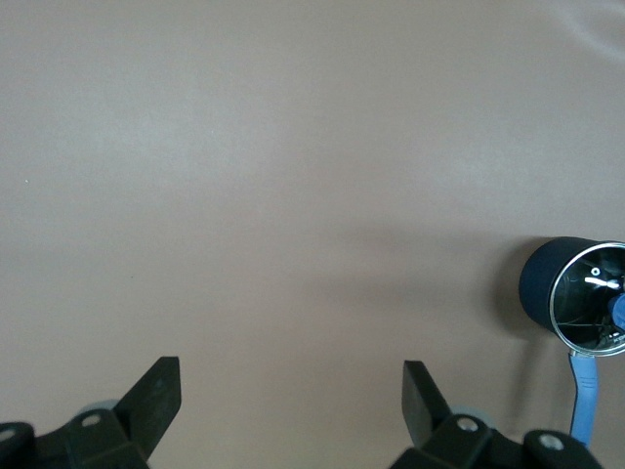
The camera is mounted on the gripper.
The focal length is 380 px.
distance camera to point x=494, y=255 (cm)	62.0
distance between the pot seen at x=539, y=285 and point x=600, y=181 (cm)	21.1
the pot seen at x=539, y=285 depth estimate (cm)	57.2
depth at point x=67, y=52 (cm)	54.3
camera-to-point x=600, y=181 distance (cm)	61.3
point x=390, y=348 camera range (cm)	63.2
